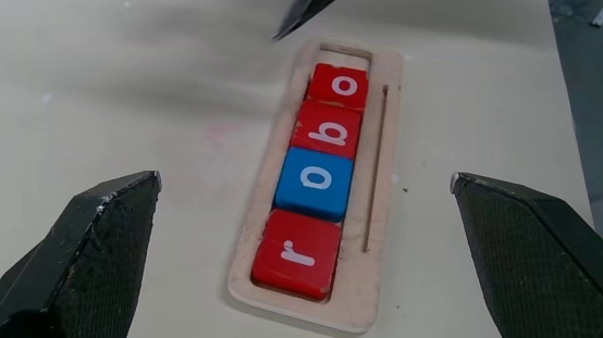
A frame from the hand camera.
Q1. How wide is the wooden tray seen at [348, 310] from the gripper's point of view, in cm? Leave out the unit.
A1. 5.7

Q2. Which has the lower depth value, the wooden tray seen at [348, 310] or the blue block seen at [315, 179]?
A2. wooden tray

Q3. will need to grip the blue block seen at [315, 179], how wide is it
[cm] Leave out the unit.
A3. 2.9

